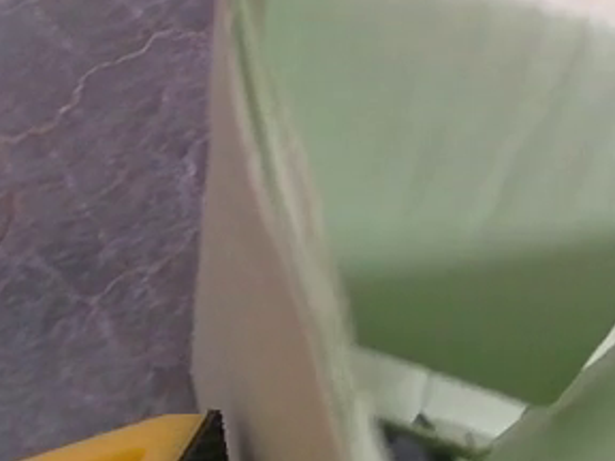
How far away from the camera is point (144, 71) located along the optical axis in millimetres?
163

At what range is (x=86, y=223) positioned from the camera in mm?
150

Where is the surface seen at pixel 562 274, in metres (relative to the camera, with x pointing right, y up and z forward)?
(0.021, -0.004, 0.069)

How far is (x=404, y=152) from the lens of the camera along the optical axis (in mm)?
62

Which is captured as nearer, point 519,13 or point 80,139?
point 519,13

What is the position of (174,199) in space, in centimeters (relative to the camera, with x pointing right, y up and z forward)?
(-2.4, 0.6, 15.5)

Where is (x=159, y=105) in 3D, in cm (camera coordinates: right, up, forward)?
(-2.8, 2.4, 16.1)

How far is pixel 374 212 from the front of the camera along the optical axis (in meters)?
0.067

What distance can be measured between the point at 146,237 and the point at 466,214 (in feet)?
0.311

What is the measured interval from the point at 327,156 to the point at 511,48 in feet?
0.053

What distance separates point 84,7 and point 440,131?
0.123 meters

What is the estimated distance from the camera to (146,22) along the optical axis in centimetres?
16.7

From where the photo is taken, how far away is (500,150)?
0.198 ft

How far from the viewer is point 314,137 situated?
0.204 ft

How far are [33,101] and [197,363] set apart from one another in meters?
0.064

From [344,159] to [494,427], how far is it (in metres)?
0.104

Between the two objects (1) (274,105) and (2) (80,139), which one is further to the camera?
(2) (80,139)

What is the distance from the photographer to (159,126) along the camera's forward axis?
160 millimetres

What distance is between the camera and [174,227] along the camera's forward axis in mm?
154
